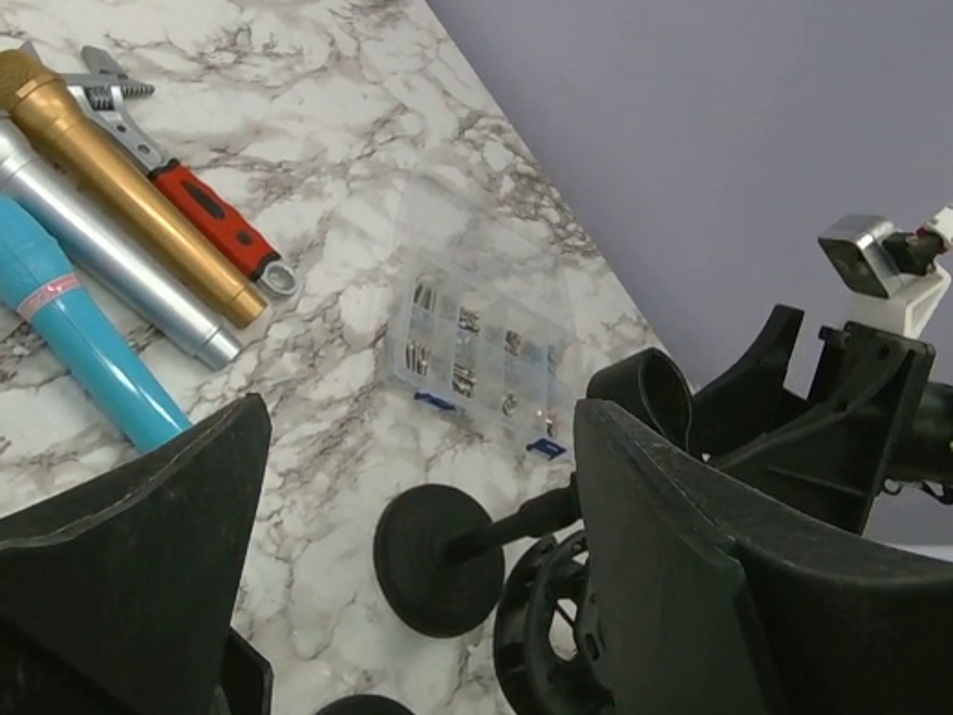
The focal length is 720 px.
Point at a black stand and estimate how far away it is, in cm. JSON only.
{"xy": [438, 544], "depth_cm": 52.0}
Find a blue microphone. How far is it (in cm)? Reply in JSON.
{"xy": [15, 256], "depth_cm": 40.1}
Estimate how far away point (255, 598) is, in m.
0.437
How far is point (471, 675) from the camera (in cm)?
50.6
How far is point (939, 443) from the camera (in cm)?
37.1
